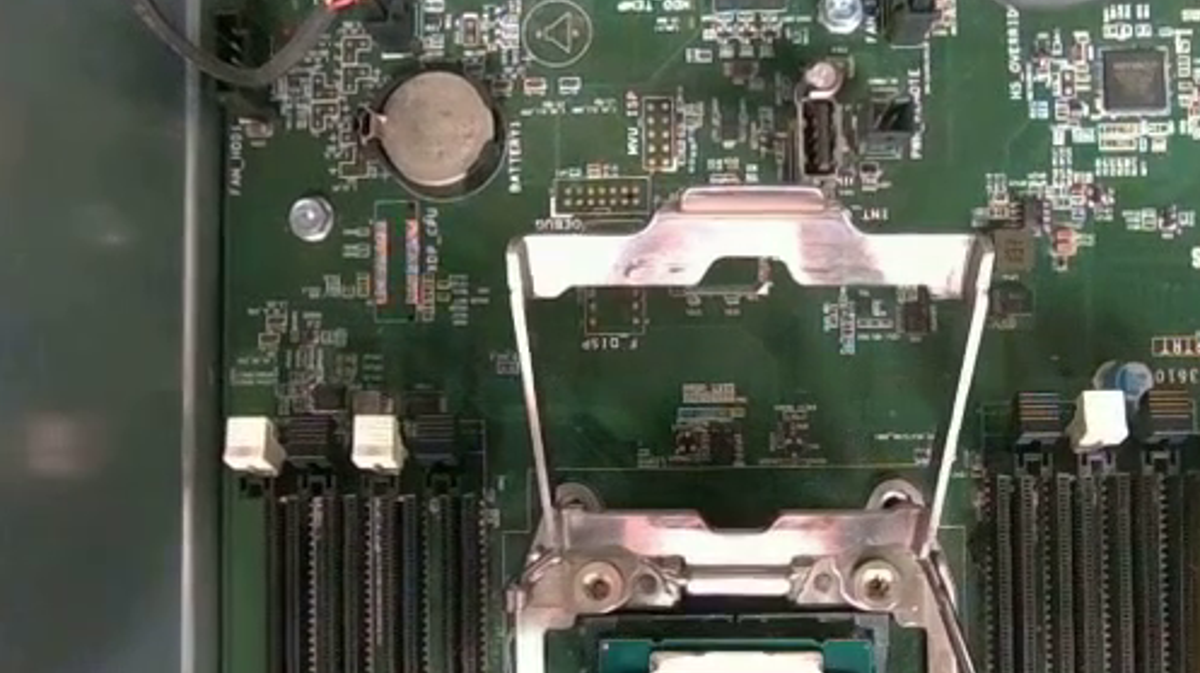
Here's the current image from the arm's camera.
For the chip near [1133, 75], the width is 1.1 centimetres.
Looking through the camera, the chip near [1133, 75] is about 16.8 centimetres away.
